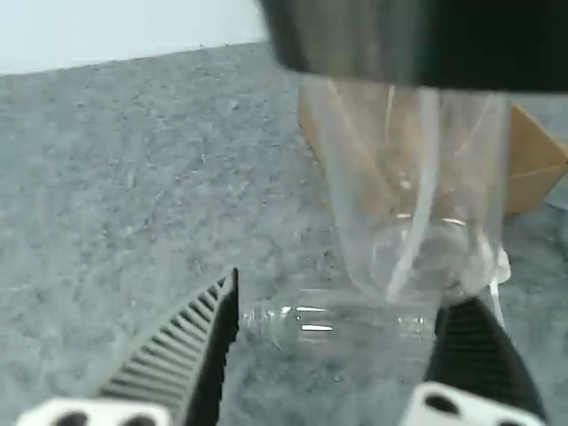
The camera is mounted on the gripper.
Q: distance between point (x=401, y=339) and point (x=516, y=389)? Give it in mm. Answer: Going straight from point (x=401, y=339) to point (x=516, y=389) covers 160 millimetres.
how far away is point (x=98, y=269) from the camera in this shot
Give it in mm. Answer: Seen from the camera, point (x=98, y=269) lies at a depth of 252 millimetres.
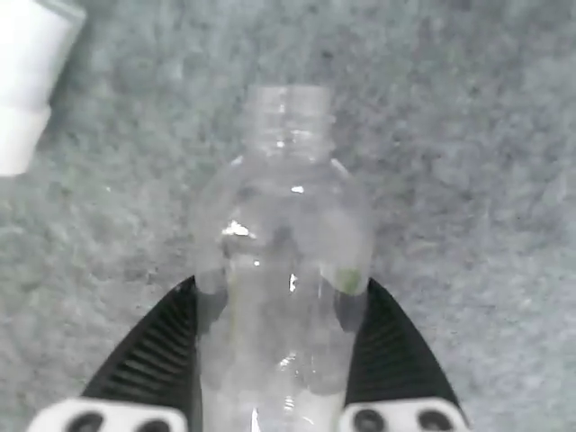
Q: distance between point (x=387, y=221) and the uncapped bottle @ (x=283, y=234)? Give it in mm. Answer: Going straight from point (x=387, y=221) to the uncapped bottle @ (x=283, y=234) covers 34 millimetres.
how far away is the uncapped bottle @ (x=283, y=234) from the camera in this shot
Give it in mm. Answer: Seen from the camera, the uncapped bottle @ (x=283, y=234) lies at a depth of 111 millimetres.
